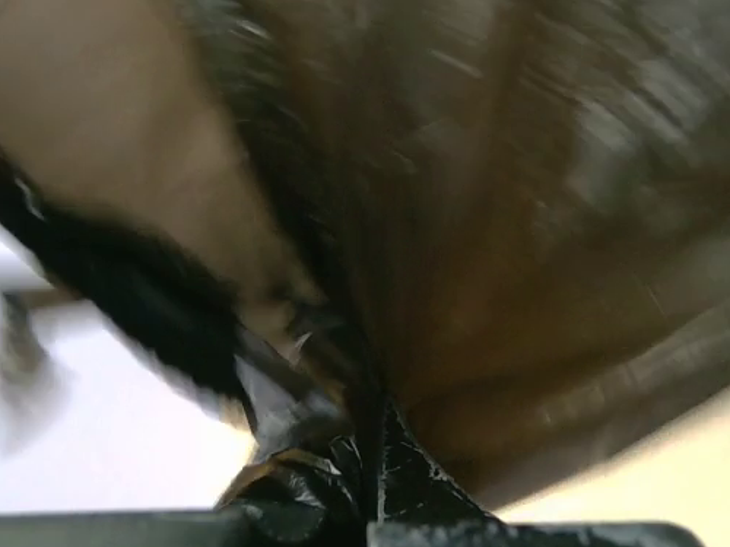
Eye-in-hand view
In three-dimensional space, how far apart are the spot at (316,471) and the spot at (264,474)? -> 0.8cm.
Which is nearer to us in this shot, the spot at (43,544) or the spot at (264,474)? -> The spot at (43,544).
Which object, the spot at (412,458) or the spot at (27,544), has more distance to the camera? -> The spot at (412,458).
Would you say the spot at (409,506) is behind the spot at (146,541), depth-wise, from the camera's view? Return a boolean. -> True
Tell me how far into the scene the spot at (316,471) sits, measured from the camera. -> 8.8cm.
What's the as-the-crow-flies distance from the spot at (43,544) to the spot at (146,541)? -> 0.6cm.
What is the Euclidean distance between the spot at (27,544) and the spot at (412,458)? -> 6.8cm.
